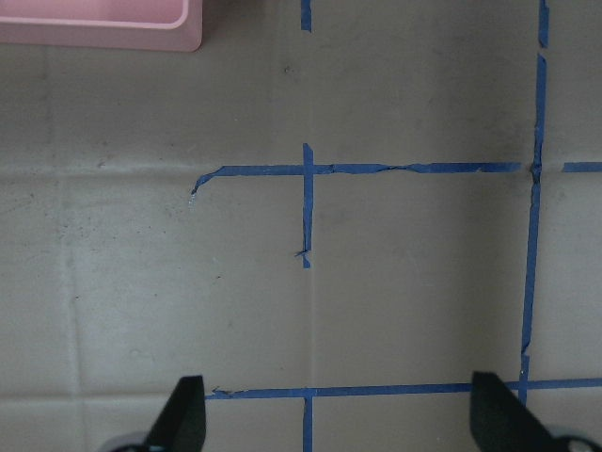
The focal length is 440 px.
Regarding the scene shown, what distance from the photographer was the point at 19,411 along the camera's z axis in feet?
1.521

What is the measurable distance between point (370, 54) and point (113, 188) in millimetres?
288

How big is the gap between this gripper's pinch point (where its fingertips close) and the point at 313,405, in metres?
0.344

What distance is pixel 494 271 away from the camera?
0.465 meters

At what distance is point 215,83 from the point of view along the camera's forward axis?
0.429m

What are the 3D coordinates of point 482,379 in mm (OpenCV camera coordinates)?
(57, 48, 138)

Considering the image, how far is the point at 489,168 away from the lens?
45.0cm

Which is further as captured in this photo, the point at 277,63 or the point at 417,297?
the point at 417,297

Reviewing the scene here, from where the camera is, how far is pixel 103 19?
1.366 ft

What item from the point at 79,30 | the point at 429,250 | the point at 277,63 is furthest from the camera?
the point at 429,250

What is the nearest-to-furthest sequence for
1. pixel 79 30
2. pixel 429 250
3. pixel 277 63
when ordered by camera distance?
1. pixel 79 30
2. pixel 277 63
3. pixel 429 250

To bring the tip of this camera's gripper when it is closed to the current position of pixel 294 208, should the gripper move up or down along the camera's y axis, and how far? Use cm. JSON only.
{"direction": "up", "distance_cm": 7.5}

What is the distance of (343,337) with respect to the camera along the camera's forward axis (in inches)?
18.39

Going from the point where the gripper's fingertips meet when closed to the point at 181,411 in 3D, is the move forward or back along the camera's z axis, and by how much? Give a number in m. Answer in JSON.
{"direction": "back", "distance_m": 0.038}

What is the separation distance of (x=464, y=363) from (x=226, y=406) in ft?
0.861

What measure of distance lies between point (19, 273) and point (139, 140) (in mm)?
185

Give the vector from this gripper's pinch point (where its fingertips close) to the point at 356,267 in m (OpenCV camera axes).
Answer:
(0.045, -0.014, 0.298)

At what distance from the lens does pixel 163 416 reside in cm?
11.9

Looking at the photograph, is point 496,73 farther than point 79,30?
Yes

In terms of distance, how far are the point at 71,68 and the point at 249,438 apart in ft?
1.387

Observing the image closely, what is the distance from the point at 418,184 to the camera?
450 mm

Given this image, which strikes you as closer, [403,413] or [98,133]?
[98,133]

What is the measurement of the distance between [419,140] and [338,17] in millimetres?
145

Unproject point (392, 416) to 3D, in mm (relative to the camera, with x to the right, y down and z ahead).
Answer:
(99, 210, 481)

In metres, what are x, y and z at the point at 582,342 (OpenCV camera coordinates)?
(0.308, 0.128, 0.479)

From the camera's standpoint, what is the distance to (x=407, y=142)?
0.444 m

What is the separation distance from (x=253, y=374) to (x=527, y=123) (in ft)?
1.267
